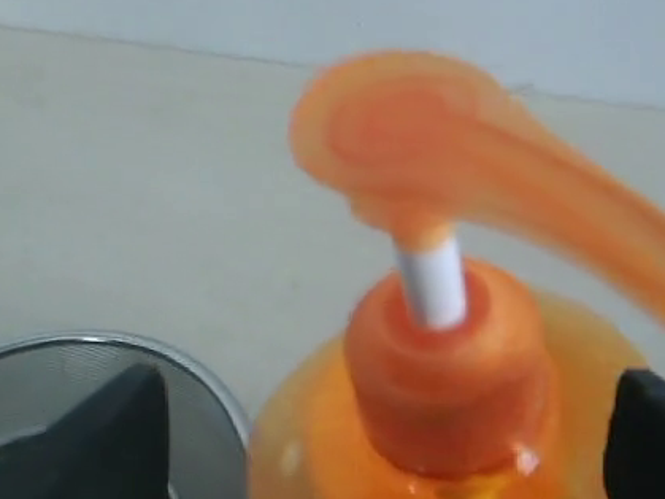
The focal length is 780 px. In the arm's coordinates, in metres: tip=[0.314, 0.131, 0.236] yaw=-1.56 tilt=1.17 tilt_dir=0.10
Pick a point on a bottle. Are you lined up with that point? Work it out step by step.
Bottle: at (427, 491)
Going straight down, the gripper lands at: (420, 493)
Offset right in the picture ≈ 0.000 m
Offset up in the picture ≈ 0.004 m
Picture right, in the arm's axes = (cos(yaw), sin(yaw)) = (cos(-1.56), sin(-1.56)) = (0.011, -1.000)
Picture up, in the arm's axes = (-sin(yaw), cos(yaw)) = (1.000, 0.011)
Move = offset right · picture right + offset up · picture up = 0.000 · (0.011, -1.000) + 0.004 · (1.000, 0.011) = (0.004, 0.000) m
Target = tip + move = (0.314, 0.131) + (0.004, 0.000) = (0.318, 0.131) m
Length of the move = √(0.004² + 0.000²) = 0.004 m
Lined up (within 0.02 m)? 0.004 < 0.02, so yes
